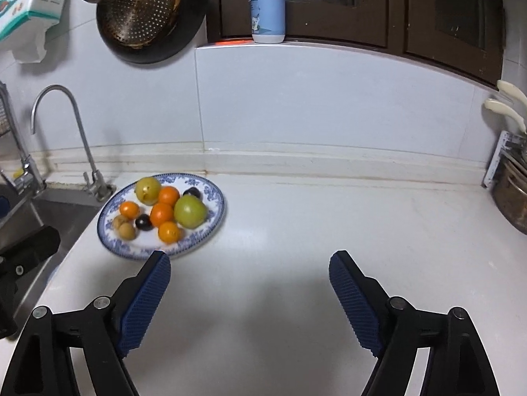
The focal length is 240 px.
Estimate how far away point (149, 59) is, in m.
0.362
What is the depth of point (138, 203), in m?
0.400
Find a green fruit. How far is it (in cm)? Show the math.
Position in the image: (190, 212)
Edge pixels: (178, 200), (201, 223)
Apparent size = √((201 − 178)² + (223 − 200)²) = 33 px
Actual size ≈ 4.8 cm
Distance from the camera = focal length × actual size ÷ apparent size = 240 × 4.8 ÷ 33 = 34.9 cm
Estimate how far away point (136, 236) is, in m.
0.335
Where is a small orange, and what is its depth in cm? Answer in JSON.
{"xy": [162, 212], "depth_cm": 33.3}
